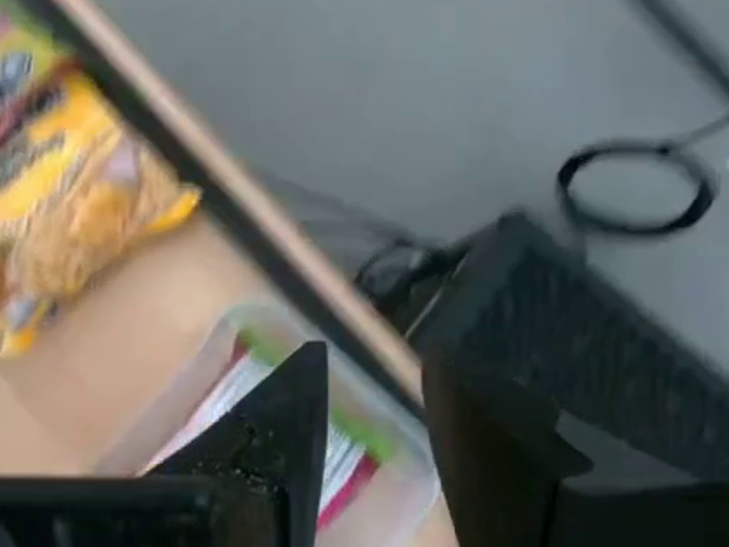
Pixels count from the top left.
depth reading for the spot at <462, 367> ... 0.3 ft.
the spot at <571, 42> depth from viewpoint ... 4.4 ft.
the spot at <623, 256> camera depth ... 4.3 ft.
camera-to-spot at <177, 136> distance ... 1.1 ft.
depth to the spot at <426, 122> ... 4.2 ft.
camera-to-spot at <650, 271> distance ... 4.3 ft.
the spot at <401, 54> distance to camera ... 4.2 ft.
